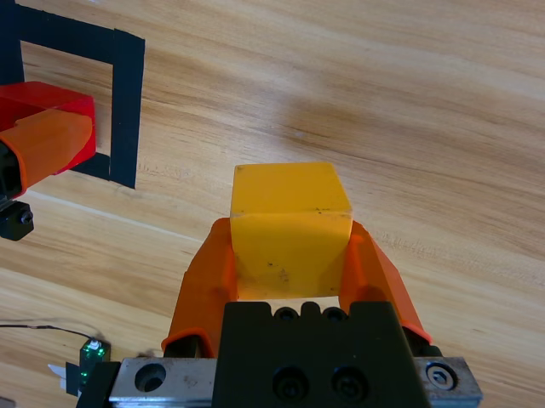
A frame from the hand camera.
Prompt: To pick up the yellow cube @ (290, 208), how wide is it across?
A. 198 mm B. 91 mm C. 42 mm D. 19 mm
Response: C

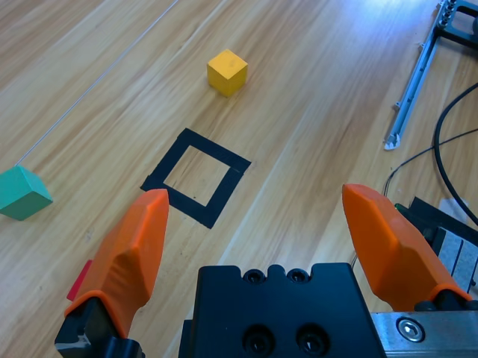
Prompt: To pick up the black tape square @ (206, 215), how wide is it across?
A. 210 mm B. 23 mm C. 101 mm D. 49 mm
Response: C

